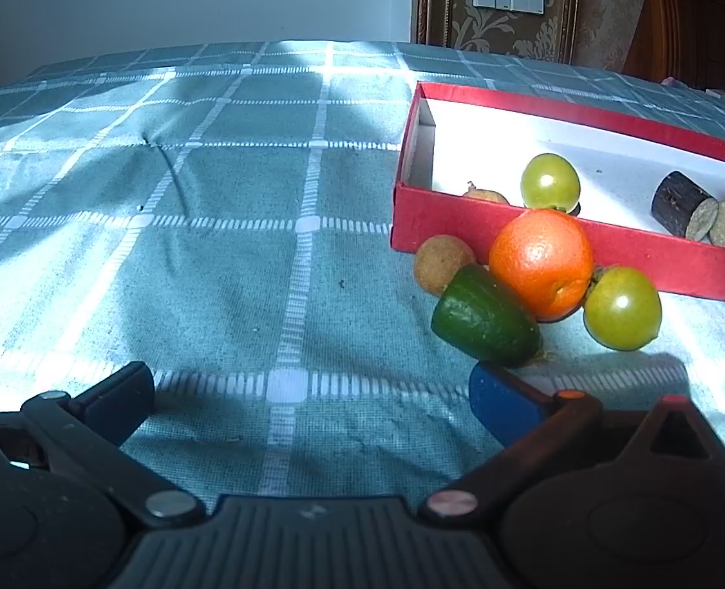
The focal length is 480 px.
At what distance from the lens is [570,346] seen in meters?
0.18

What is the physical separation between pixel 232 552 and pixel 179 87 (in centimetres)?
47.9

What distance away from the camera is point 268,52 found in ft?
1.83

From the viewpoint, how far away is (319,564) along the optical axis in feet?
0.17

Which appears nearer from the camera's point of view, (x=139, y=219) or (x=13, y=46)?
(x=139, y=219)

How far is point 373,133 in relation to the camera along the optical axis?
341 mm

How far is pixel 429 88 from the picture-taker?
0.34 metres

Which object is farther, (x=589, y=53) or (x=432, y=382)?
(x=589, y=53)

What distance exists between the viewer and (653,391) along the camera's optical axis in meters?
0.16

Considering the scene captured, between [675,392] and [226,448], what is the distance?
0.17 m

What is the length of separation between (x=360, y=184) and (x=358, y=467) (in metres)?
0.18

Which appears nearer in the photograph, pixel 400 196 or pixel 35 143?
pixel 400 196

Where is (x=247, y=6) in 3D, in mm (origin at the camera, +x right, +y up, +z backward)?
(-199, 518, -737)

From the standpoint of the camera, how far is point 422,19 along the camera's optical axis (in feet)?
2.54

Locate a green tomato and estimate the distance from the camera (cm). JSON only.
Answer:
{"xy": [624, 308], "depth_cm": 16.7}

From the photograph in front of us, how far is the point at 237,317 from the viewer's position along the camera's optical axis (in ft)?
0.60

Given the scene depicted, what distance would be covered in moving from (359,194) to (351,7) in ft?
2.31

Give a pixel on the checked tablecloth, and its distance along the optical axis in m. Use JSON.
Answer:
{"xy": [131, 203], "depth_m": 0.250}

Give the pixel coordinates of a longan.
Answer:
[443, 263]

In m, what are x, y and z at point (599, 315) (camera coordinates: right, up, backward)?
(0.093, -0.010, -0.171)
